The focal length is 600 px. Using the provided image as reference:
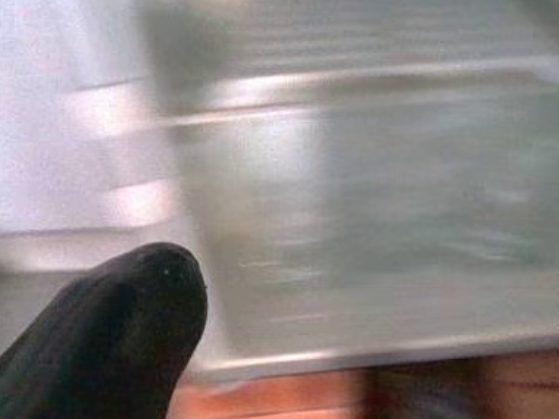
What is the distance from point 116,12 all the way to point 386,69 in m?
0.195

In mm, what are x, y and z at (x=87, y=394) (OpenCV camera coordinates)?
(-20, 20, 66)

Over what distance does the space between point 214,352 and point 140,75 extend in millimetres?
255

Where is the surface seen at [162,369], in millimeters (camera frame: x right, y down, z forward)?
(-17, 24, 90)

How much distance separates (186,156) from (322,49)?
142mm

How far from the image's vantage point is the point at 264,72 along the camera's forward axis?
48.0 cm

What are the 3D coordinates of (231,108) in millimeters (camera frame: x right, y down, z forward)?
(-36, -79, 479)

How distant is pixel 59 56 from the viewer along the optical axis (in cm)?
36.1

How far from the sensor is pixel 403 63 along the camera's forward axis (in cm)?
46.3

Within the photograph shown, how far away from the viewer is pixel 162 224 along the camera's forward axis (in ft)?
1.516

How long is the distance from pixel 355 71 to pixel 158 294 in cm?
40.4

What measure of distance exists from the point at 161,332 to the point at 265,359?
0.488 m

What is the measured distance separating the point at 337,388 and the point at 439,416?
21.8 cm

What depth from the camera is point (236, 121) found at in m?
0.488

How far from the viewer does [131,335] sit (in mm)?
76

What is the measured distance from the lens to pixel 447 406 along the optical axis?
29.82 inches

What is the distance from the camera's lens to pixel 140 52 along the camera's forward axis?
453 mm

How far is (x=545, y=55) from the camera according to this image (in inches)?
17.79
